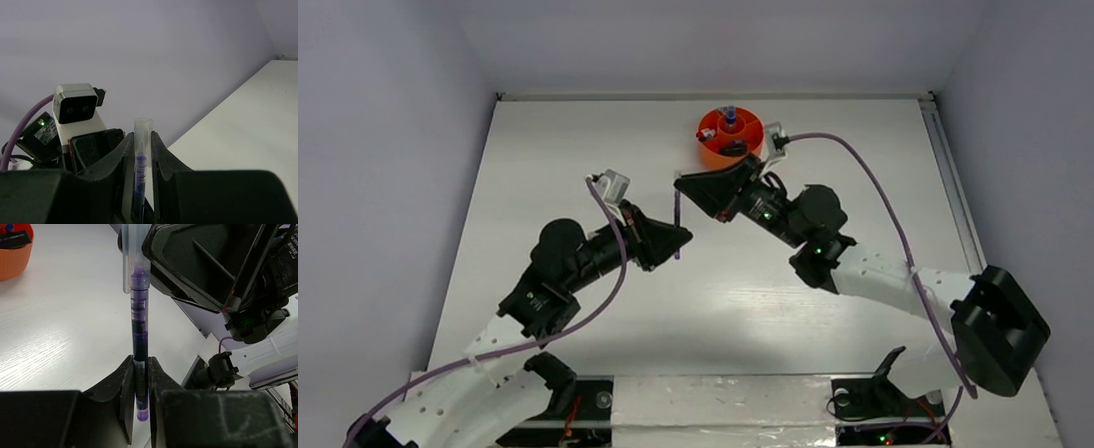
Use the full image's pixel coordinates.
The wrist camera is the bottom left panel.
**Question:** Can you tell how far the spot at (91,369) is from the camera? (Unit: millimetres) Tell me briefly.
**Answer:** 397 millimetres or so.

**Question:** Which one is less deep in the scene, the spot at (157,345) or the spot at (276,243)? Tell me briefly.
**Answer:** The spot at (276,243), it seems.

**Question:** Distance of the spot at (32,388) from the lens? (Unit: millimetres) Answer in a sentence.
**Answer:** The camera is 314 millimetres from the spot at (32,388).

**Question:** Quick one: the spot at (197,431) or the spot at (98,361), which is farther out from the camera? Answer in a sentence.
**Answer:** The spot at (98,361) is the more distant one.

